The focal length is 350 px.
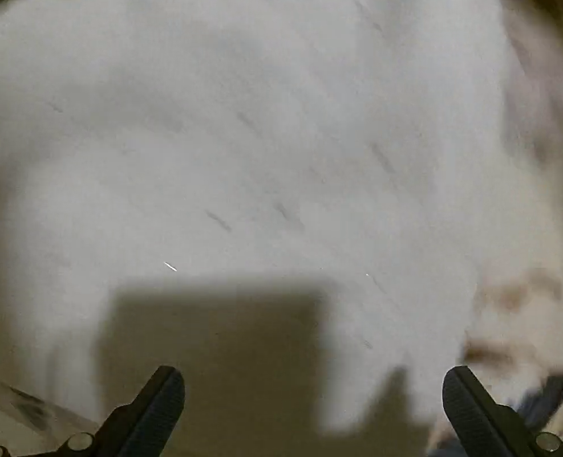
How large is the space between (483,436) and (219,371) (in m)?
0.088

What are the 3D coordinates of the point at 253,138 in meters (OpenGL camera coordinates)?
(-0.010, 0.031, -0.119)

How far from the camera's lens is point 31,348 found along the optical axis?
0.408ft

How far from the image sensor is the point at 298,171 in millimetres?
116

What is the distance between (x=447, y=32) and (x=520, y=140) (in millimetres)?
54

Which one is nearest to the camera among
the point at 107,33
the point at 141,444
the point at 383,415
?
the point at 141,444

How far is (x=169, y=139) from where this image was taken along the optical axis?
0.122m

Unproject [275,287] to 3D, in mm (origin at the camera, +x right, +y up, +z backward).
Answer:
(-2, -20, -115)

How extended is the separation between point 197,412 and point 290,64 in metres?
0.132

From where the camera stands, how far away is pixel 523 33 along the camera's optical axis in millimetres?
115

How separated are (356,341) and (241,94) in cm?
9.6

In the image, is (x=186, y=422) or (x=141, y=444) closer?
(x=141, y=444)

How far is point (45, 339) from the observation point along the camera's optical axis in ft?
0.408

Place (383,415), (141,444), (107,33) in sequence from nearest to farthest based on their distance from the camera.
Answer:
(141,444), (383,415), (107,33)

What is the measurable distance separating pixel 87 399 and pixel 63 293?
4.6 centimetres

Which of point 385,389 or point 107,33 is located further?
point 107,33

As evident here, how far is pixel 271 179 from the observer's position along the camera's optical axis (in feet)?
0.386

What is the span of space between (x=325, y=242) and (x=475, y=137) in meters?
0.070

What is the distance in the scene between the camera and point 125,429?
2.74 inches

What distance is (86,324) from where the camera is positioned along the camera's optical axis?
122 millimetres

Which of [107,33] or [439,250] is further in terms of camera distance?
[107,33]

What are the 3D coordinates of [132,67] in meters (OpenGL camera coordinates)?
(-0.063, 0.069, -0.127)

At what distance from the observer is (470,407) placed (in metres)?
0.076
